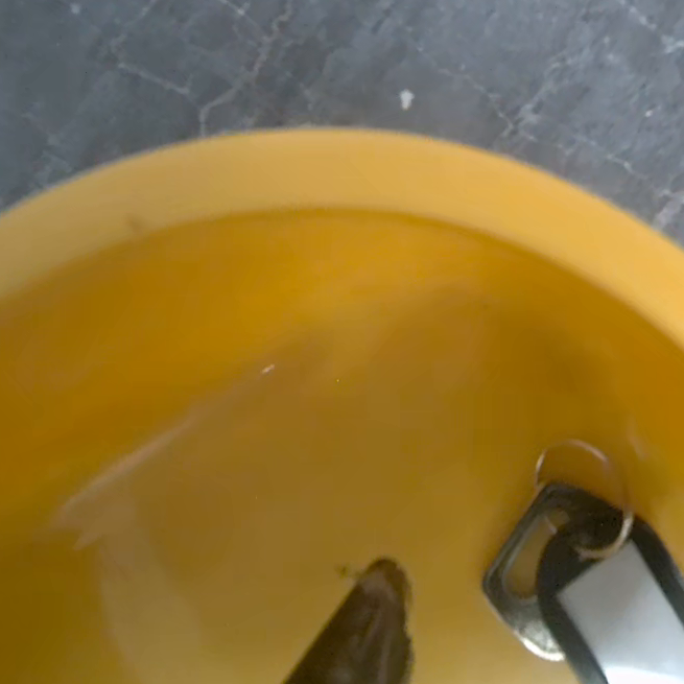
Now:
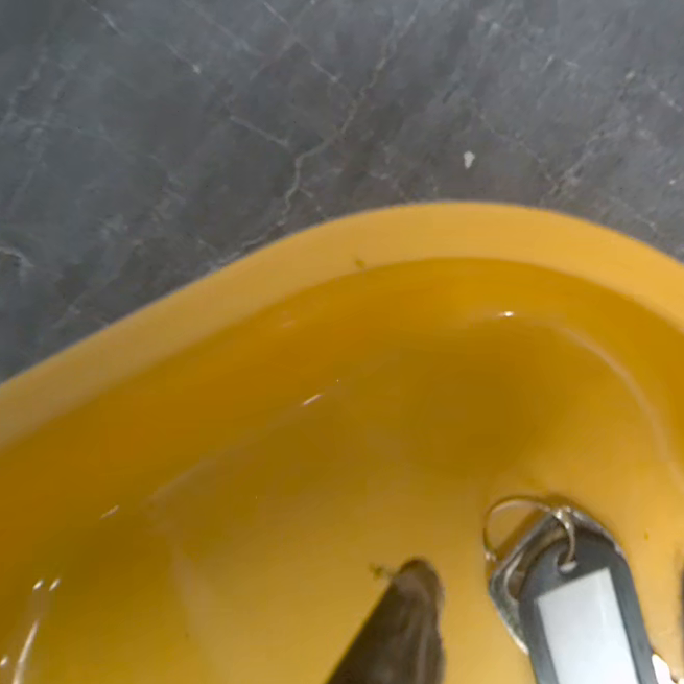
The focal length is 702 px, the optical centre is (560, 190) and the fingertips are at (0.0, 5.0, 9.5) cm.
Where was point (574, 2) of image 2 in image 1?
out of view
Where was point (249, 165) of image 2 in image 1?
[144, 120]
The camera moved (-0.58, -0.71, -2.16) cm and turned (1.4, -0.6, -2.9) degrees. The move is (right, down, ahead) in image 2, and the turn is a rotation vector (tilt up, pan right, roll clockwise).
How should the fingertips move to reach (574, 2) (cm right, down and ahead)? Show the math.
In image 1: out of view, so can't triangulate
Estimated depth: about 14.4 cm
Right of the camera: about 0.3 cm
Down from the camera: about -3.6 cm
Offset = (right, down, depth) - fingertips = (0.3, -3.6, 14.4) - (0.0, 5.0, 9.5) = (0.3, -8.6, 4.9) cm
Between the fingers? no
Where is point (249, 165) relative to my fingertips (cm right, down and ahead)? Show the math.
In image 1: (144, 120)
Lens distortion: small
With the camera's turn undone = (144, 120) rotated by (-1.4, 0.6, 2.9) degrees = (158, 117)
Shift in x = 158 - 249 = -91 px
Pixels from centre = 158 - 560 = -402 px
Depth = (focal length * move right - pixels from centre * move ahead) / shift = (702 * (-0.58) - (-402) * (-2.16)) / (-91) = (-407.16 - 868.32) / (-91) = -1275.48 / (-91) = 14.0 cm
Right of the camera = (x - centre x) * depth / focal length = (249 - 560) * 14.0 / 702 = -6.2 cm
Down from the camera = (y - centre y) * depth / focal length = (165 - 190) * 14.0 / 702 = -0.5 cm
Offset = (right, down, depth) - fingertips = (-6.2, -0.5, 14.0) - (0.0, 5.0, 9.5) = (-6.2, -5.5, 4.5) cm
Between the fingers? no
